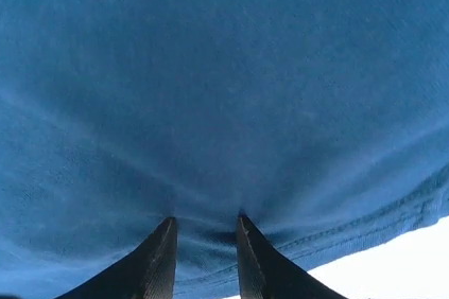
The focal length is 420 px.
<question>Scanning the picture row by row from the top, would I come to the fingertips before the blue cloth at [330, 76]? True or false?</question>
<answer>False.</answer>
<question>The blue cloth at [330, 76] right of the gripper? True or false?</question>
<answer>True.</answer>
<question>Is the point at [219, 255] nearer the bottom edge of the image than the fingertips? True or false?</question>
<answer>True.</answer>
